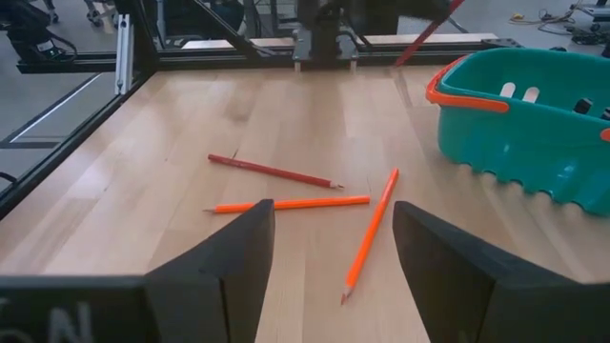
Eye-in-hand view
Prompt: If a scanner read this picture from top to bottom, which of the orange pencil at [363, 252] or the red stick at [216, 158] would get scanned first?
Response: the red stick

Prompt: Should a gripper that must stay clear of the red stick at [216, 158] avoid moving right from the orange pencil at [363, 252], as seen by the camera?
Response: no

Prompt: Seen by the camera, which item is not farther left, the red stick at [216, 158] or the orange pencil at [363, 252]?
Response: the orange pencil

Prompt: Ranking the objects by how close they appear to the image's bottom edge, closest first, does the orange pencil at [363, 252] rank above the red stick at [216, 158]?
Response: yes

